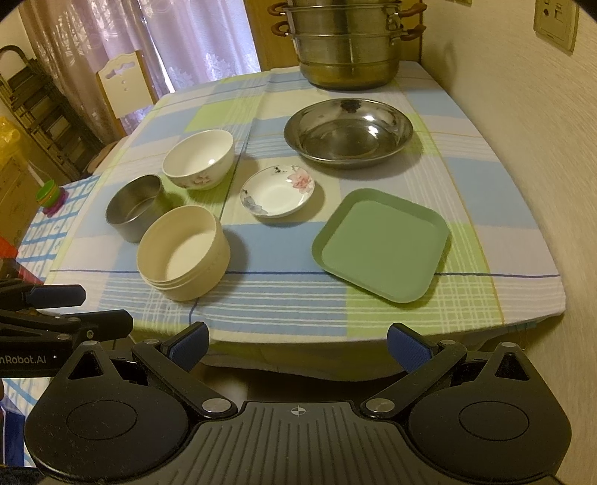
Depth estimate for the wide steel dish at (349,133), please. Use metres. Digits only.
0.45
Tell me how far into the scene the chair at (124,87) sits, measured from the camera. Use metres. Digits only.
1.19
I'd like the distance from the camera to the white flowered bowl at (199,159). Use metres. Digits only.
0.44
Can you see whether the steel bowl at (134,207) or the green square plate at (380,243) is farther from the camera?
steel bowl
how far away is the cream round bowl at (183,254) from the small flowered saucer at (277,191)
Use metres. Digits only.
0.16
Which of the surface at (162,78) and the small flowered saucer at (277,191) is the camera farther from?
surface at (162,78)
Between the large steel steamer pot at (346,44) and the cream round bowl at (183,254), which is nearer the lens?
cream round bowl
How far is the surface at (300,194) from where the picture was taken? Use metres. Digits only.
0.38
